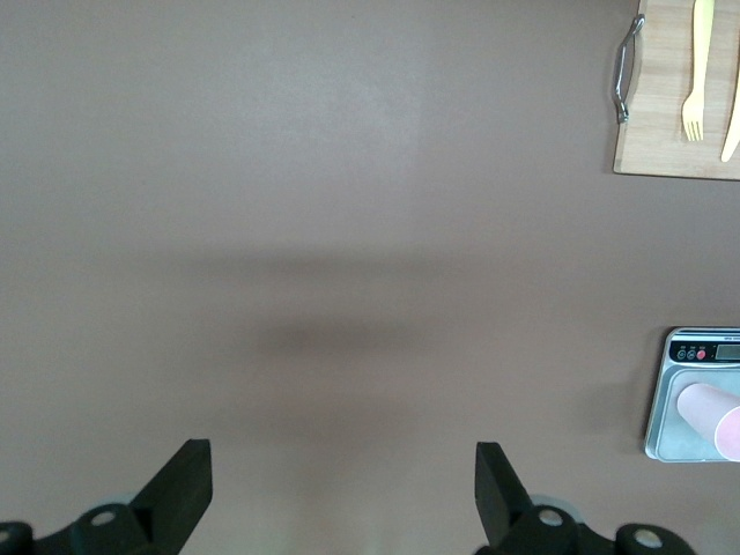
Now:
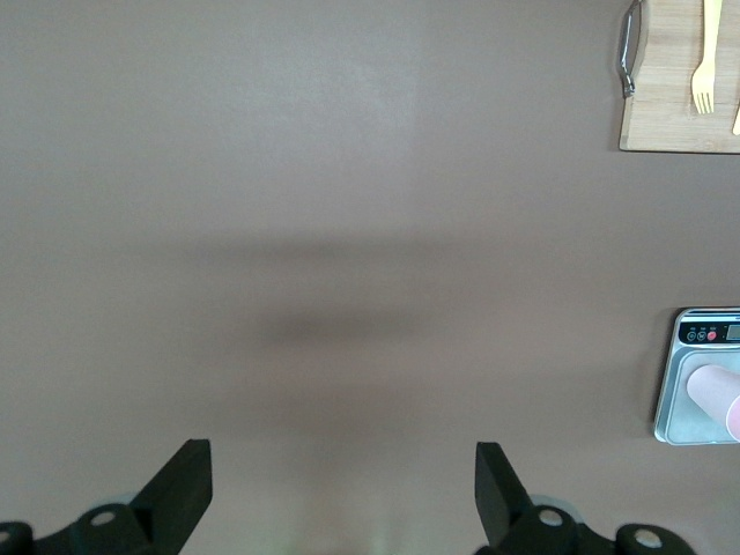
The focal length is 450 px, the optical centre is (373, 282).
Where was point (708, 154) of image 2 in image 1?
[697, 179]
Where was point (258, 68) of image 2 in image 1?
[269, 84]
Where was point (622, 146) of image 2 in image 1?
[616, 169]
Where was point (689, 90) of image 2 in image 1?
[680, 118]
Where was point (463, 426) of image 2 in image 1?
[457, 438]
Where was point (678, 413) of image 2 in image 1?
[668, 430]
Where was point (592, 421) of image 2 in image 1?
[584, 436]
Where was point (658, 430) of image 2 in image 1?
[649, 447]
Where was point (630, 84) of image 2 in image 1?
[624, 111]
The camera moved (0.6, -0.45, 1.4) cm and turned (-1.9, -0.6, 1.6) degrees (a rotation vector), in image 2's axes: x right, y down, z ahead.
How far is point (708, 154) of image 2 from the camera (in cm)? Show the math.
In image 1: (697, 179)
Lens distortion: small
Corrected for the turn = (697, 179) rotated by (1.9, 0.6, -1.6) degrees = (704, 153)
Disparity in x = 704 − 708 = -4 px, too small to triangulate
Estimated depth ≈ 54.7 cm
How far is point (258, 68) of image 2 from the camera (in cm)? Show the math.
In image 1: (269, 84)
Lens distortion: small
Corrected for the turn = (269, 84) rotated by (1.9, 0.6, -1.6) degrees = (267, 69)
Disparity in x = 267 − 258 = 9 px, too small to triangulate
Estimated depth ≈ 48.1 cm
